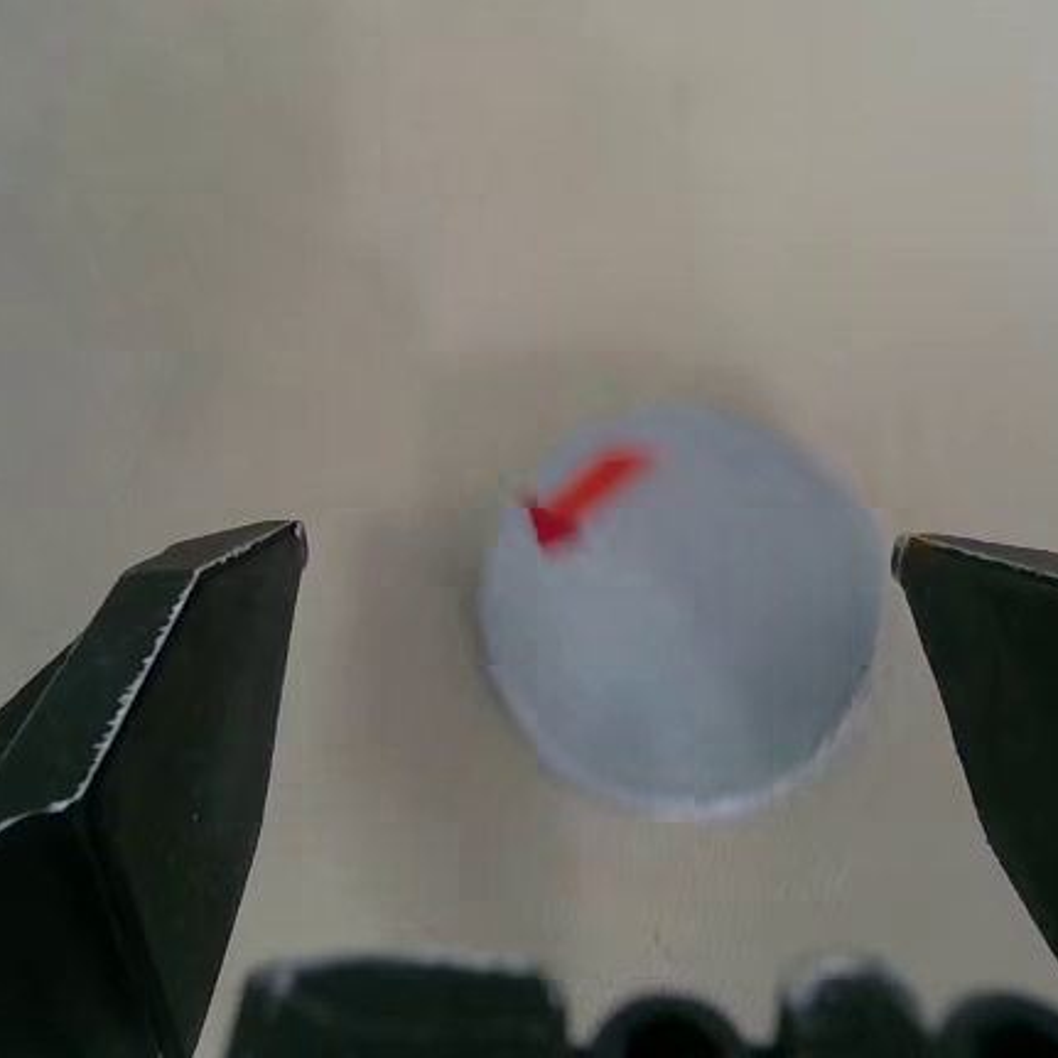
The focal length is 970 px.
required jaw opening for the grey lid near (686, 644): 4.7 centimeters
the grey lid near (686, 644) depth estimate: 11.4 centimeters
